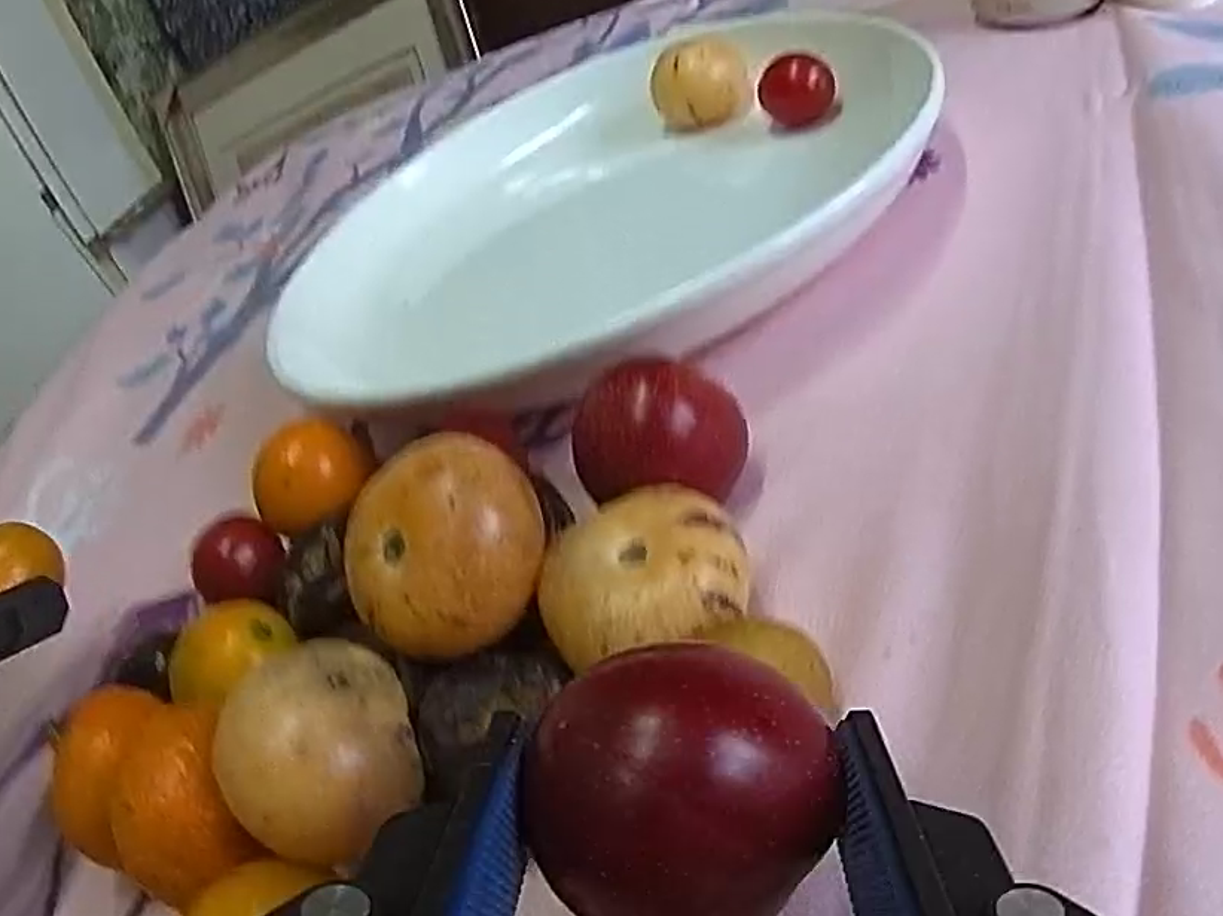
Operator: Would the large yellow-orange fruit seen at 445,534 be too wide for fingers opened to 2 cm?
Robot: Yes
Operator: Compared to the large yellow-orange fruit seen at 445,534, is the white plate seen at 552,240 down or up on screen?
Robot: Up
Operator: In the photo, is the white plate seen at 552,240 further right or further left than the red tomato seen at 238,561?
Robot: Right
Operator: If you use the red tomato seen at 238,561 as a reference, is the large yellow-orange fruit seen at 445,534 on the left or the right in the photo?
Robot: Right
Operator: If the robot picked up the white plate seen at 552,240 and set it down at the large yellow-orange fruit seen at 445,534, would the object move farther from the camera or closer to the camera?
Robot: Closer
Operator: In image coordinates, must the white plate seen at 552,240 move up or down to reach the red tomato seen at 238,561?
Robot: Down
